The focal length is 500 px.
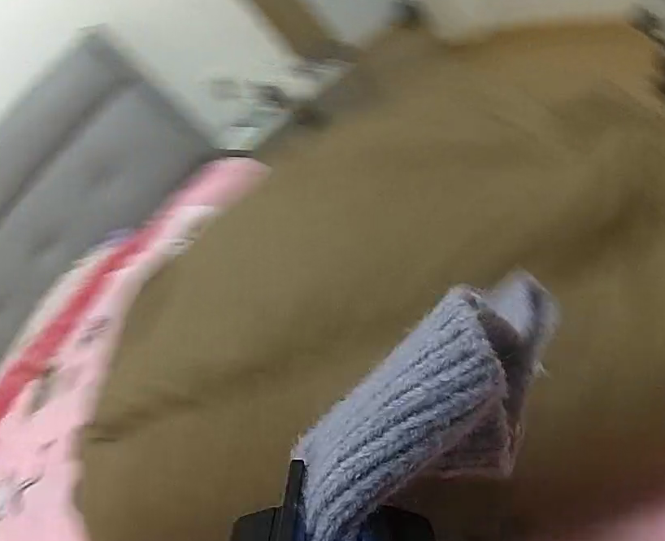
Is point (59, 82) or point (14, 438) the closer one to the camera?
point (14, 438)

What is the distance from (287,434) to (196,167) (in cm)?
150.6

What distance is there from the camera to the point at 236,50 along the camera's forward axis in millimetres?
1859

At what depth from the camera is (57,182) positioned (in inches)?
59.52

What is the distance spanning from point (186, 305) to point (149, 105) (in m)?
1.478

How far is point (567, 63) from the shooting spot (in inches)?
68.70

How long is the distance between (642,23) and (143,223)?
164.7 cm

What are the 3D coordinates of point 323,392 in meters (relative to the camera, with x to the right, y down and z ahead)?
(-0.004, 0.063, 0.257)

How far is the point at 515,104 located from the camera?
31.1 cm

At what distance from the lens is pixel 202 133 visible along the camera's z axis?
5.406 ft

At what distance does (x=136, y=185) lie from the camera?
1580 mm

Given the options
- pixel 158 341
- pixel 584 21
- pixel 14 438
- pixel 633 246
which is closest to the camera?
pixel 633 246

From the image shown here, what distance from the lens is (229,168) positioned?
1.354 meters

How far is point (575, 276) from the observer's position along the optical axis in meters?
0.220

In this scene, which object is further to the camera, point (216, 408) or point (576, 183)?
point (216, 408)

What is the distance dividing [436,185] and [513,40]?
238.7cm

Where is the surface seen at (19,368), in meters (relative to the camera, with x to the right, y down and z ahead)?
(-0.888, 0.242, 1.209)
